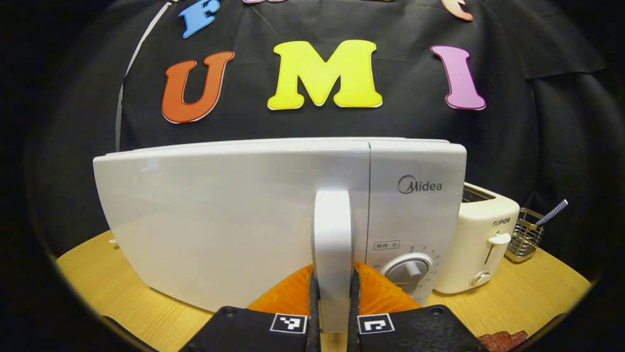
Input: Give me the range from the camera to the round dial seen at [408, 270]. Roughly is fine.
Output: 12 centimetres.
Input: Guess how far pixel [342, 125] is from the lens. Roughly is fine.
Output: 55 centimetres.
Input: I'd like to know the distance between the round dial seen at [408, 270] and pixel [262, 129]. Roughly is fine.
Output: 56 centimetres.
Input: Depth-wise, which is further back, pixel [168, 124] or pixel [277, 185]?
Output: Pixel [168, 124].
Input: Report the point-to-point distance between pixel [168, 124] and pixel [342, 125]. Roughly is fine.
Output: 61 centimetres.
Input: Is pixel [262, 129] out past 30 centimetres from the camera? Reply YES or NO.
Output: YES.
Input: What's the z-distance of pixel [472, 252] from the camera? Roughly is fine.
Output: 17 centimetres.
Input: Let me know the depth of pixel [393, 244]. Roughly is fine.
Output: 13 centimetres.
